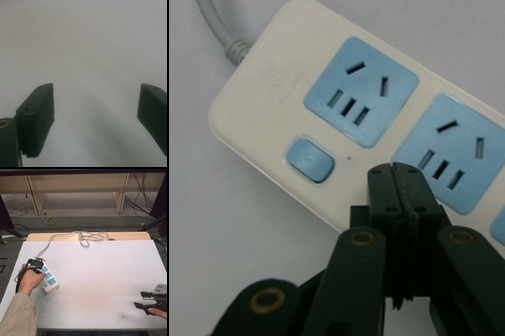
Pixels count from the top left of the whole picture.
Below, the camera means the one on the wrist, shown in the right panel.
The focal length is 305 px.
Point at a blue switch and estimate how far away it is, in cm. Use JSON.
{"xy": [311, 160], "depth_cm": 11.5}
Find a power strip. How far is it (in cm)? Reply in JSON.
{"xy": [434, 150], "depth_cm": 11.1}
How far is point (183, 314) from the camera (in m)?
0.146
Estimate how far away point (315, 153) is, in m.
0.116
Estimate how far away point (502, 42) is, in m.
0.142
